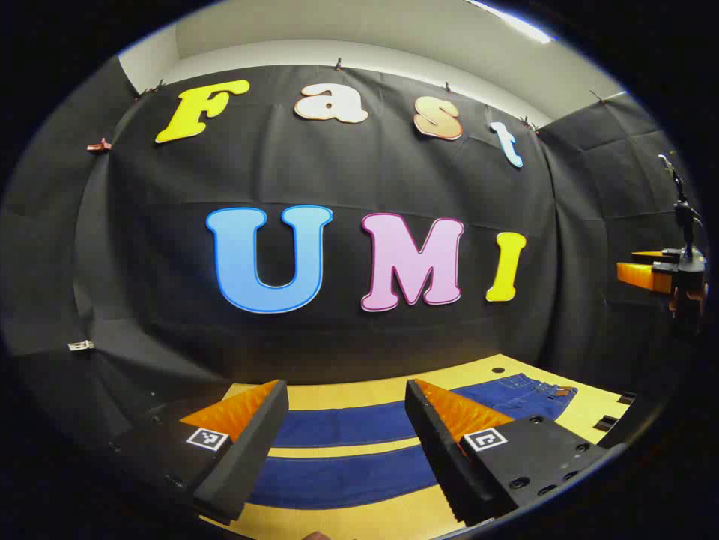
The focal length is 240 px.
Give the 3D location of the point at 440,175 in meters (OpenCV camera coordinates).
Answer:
(0.283, -0.372, 0.755)

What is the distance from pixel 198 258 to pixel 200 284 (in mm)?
81

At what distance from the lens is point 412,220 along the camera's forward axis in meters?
0.726

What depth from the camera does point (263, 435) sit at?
7.7cm

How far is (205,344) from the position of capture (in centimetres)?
57.3

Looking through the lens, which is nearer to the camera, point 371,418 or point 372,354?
point 371,418

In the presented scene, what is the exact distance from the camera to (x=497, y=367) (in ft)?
2.516

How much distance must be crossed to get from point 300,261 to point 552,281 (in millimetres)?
1201

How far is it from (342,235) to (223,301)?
0.390 m

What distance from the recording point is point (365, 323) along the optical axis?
2.304 ft

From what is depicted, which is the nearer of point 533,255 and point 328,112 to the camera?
point 328,112

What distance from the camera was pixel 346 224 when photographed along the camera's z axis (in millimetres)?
669

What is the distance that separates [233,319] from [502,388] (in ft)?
2.823

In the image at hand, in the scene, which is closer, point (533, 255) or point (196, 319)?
point (196, 319)

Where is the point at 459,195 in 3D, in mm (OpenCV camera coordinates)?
(359, -304, 783)

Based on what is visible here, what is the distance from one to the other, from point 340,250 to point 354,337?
0.294 meters

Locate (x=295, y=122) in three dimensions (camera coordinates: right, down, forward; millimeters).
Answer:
(-196, -523, 607)

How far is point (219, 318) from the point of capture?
1.888 feet

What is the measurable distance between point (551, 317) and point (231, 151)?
64.58 inches

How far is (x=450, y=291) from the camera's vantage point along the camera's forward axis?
77.2cm

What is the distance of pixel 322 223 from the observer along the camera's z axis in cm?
64.5
